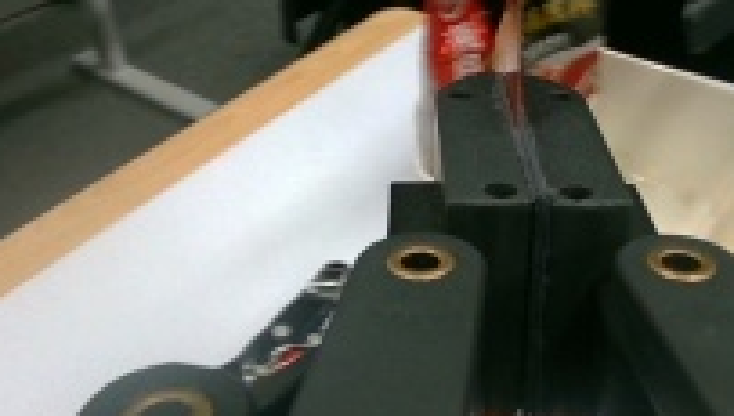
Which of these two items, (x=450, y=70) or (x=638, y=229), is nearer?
(x=638, y=229)

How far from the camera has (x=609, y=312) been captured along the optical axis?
76 mm

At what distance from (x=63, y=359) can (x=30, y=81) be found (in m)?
1.820

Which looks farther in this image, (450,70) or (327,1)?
(327,1)

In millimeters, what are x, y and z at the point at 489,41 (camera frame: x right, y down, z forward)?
(72, -96, 445)

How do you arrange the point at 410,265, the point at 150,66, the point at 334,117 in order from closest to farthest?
the point at 410,265
the point at 334,117
the point at 150,66

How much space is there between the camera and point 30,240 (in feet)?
1.885

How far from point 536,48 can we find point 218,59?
5.638ft

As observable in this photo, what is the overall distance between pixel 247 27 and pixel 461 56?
1.885 m

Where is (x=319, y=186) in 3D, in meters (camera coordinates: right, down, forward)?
(-0.032, -0.016, 0.575)

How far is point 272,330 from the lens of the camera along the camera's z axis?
0.448 metres

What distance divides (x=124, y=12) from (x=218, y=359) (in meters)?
2.113

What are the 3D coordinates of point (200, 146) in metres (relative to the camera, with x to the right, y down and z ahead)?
(-0.131, -0.050, 0.645)

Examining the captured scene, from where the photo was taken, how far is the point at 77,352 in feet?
1.538

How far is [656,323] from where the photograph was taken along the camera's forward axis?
6.5 cm

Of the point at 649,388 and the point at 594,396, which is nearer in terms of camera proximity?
the point at 649,388

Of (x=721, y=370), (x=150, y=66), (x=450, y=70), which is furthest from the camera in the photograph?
(x=150, y=66)

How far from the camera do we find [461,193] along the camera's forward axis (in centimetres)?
8.6

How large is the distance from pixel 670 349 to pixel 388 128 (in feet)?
1.865

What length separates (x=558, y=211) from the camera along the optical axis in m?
0.081

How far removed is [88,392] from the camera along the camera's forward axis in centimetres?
44.5

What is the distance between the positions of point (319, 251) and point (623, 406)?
0.446 meters

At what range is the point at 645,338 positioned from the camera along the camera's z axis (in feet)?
0.219
